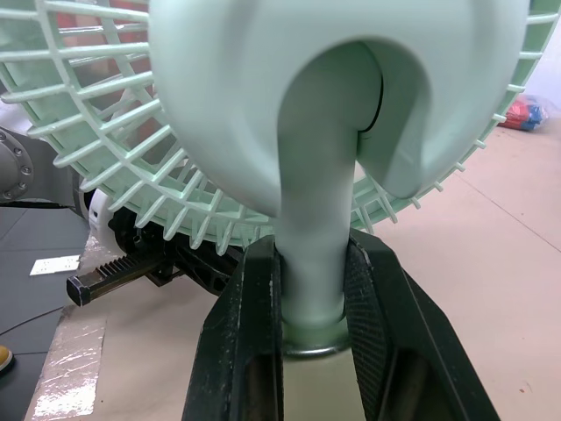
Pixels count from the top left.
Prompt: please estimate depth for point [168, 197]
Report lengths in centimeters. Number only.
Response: 8.6

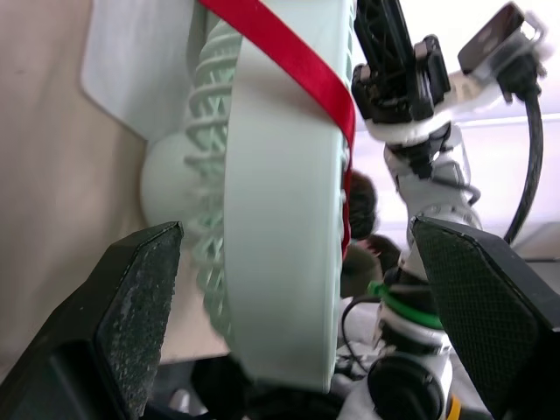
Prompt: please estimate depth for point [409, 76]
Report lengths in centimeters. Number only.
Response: 20.6

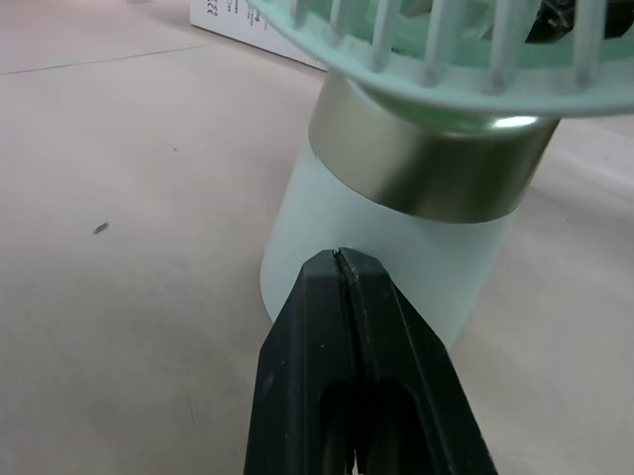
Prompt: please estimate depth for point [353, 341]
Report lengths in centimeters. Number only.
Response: 6.4

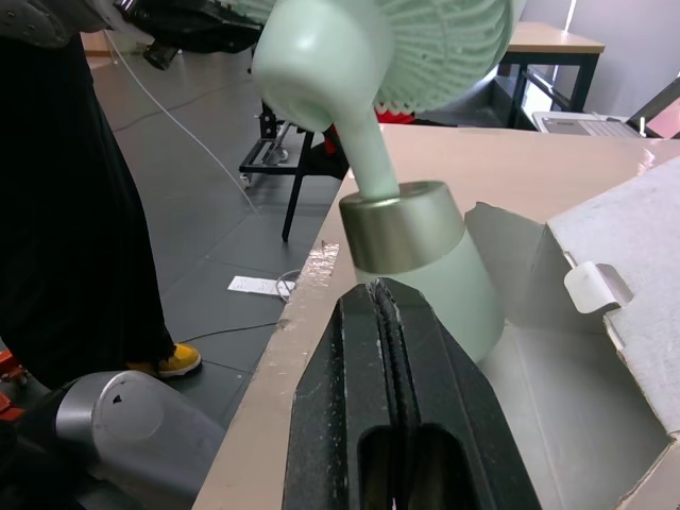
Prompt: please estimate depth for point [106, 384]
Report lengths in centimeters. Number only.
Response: 34.6

